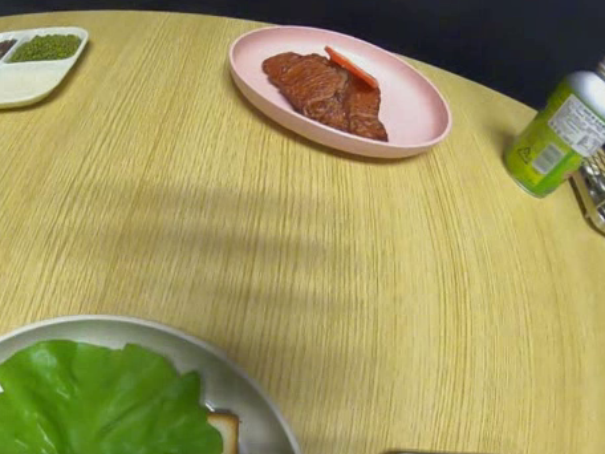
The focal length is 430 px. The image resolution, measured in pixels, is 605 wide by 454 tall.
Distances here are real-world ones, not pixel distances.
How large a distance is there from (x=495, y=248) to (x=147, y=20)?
47.4 centimetres

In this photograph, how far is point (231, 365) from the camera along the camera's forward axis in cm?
19.4

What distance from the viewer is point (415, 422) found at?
233mm

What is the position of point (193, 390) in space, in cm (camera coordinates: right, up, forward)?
(-4.8, -8.6, 18.2)

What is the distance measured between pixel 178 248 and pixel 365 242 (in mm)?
128

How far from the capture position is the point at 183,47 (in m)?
0.431

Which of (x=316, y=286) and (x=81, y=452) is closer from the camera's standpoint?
(x=81, y=452)

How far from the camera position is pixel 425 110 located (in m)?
0.418

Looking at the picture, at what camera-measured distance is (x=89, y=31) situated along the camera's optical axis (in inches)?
17.13

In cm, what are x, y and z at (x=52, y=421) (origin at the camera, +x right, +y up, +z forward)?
(-10.5, -9.5, 14.6)

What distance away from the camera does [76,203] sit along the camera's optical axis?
265 millimetres

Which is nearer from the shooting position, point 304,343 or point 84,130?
point 304,343

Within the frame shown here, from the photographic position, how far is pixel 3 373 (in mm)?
152

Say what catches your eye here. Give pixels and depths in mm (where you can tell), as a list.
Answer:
- small green bottle (560, 133)
- leafy greens (96, 445): 147 mm
- round wooden table (354, 329): 260 mm

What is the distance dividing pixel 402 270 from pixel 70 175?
0.244m

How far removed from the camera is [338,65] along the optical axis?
15.03 inches

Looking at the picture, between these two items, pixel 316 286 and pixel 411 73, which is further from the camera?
pixel 411 73

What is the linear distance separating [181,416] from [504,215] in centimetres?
33.6
